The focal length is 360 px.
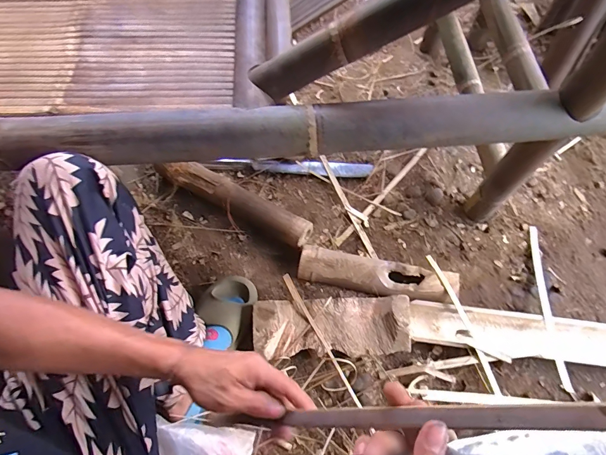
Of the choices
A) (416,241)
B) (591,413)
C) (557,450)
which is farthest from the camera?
(416,241)

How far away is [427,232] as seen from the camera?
2.606 ft

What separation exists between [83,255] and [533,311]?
0.79 meters

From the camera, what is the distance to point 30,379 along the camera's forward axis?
403mm

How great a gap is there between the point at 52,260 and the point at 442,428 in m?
0.43

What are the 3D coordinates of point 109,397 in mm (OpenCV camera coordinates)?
(-221, 195, 411)

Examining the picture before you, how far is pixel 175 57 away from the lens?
0.57m

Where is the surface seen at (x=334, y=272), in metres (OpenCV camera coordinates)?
(0.062, 0.091, 0.720)

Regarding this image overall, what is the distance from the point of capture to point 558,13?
91.9 centimetres

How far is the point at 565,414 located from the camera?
0.733 feet

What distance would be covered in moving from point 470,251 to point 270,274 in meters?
0.43

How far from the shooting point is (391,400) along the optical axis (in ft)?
1.00

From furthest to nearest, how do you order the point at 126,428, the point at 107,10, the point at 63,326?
the point at 107,10 > the point at 126,428 > the point at 63,326

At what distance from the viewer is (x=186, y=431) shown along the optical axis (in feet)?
1.78

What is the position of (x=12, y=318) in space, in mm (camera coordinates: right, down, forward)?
(-267, 84, 331)

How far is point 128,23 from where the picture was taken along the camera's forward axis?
590 mm

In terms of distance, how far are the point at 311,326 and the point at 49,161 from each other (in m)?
0.48

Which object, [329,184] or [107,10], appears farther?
[329,184]

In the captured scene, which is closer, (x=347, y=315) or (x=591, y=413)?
(x=591, y=413)

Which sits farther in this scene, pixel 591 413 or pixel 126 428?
pixel 126 428

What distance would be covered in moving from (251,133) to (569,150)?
81.8 centimetres

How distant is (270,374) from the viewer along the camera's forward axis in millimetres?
369

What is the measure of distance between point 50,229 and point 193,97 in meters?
0.26
